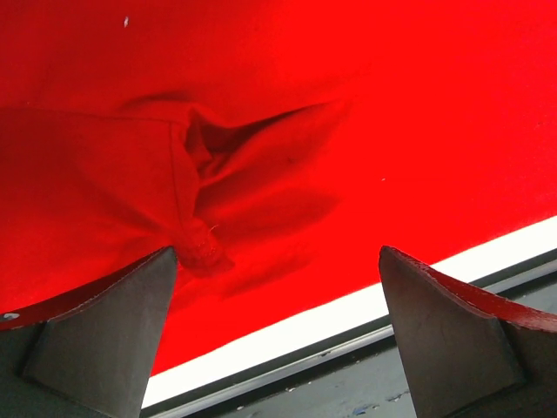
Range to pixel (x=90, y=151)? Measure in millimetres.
136 mm.
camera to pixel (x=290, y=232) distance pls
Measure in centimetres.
17.9 cm.
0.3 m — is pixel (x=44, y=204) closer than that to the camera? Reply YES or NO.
YES.
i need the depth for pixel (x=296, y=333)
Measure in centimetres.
22.9 cm.
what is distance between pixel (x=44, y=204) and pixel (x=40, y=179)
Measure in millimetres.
11 mm.
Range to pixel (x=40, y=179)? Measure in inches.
5.4 in.
